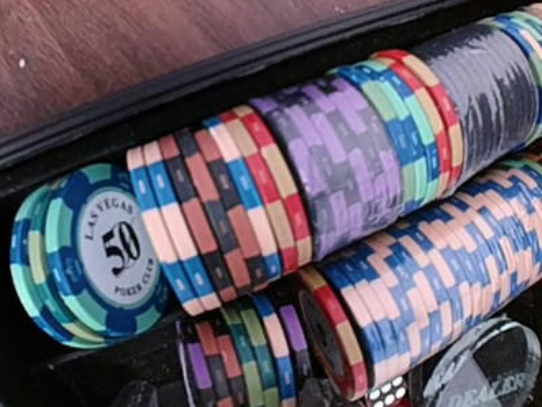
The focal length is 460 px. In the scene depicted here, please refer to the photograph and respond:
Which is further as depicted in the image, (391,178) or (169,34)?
(169,34)

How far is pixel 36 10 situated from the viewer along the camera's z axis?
0.105m

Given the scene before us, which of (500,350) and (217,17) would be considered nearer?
(217,17)

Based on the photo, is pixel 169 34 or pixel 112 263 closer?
pixel 112 263

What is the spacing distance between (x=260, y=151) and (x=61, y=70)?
0.063 meters

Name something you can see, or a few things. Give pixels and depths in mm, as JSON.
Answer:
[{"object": "long chip rows", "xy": [352, 173], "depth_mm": 92}]

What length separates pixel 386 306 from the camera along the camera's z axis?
0.105 meters

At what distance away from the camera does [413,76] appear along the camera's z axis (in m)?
0.100

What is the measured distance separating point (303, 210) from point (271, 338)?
0.031 m

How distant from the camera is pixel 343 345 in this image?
0.103m

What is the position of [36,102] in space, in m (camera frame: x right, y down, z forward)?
(-0.062, -0.026, 0.110)

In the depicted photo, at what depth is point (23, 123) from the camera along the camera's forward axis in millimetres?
109

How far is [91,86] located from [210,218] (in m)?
0.057

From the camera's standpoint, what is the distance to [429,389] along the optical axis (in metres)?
0.156

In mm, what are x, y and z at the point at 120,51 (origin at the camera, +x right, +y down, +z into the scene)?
(-40, -41, 114)

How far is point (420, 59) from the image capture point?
107mm

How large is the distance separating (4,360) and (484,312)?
4.70 inches

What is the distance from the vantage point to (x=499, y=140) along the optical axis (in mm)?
107
